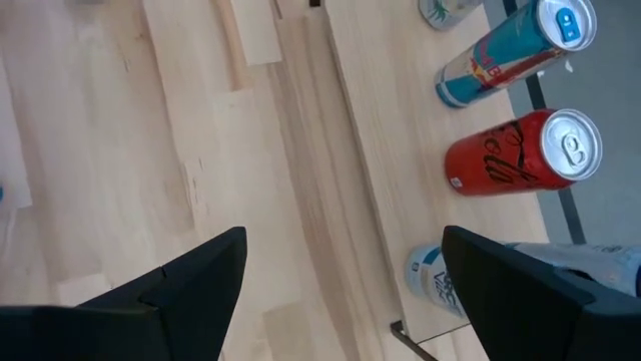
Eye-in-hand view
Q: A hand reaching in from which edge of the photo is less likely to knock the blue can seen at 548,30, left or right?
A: Left
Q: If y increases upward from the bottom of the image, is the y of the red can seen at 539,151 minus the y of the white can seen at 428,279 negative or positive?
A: Positive
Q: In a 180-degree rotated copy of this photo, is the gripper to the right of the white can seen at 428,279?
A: Yes
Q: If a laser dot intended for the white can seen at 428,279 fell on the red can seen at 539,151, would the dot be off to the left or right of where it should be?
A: Right
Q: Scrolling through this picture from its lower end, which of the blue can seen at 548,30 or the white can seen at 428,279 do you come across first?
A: The white can
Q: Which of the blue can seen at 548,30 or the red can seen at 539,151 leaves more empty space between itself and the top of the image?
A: The red can
